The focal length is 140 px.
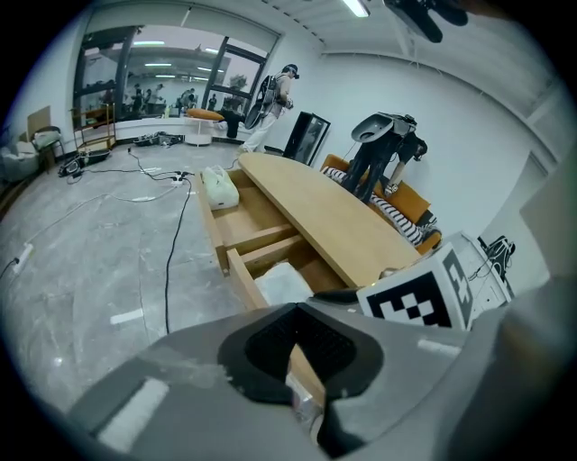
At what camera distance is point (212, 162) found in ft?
4.592

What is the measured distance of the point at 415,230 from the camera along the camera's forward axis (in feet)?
3.818

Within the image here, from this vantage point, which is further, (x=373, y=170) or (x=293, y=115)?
(x=293, y=115)

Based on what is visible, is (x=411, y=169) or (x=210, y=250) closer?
(x=210, y=250)

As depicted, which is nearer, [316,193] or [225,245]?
[225,245]

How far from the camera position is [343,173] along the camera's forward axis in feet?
5.413

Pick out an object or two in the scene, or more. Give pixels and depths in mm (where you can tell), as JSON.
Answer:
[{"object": "black cable", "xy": [174, 242]}, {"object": "drawer", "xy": [242, 275], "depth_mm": 188}]

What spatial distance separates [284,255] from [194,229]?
2.219 feet

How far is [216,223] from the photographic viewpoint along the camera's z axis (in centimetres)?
33.9

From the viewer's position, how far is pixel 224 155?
1.703 m

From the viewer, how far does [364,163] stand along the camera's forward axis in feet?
4.206

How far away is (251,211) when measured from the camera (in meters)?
0.423

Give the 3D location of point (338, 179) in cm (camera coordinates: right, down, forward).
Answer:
(56.5, -70.2, 159.3)

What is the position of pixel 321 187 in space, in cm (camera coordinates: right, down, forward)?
(10.9, -18.6, 50.6)

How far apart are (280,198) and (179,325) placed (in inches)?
23.31

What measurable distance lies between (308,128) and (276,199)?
2486 mm

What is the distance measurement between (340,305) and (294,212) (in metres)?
0.206

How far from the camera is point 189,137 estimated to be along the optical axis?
5.043 feet
